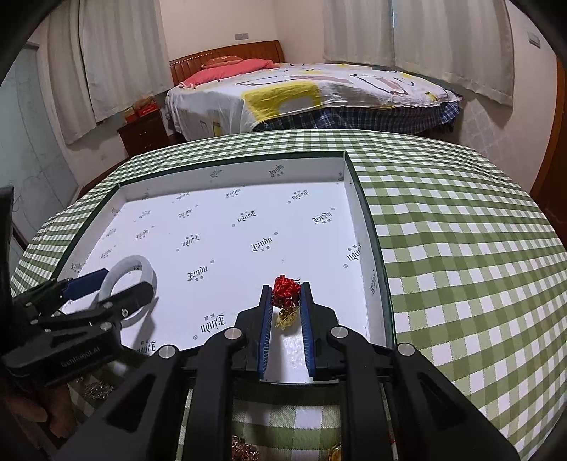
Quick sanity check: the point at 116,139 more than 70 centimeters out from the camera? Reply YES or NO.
YES
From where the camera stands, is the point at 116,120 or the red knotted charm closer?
The red knotted charm
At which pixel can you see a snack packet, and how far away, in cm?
Not in view
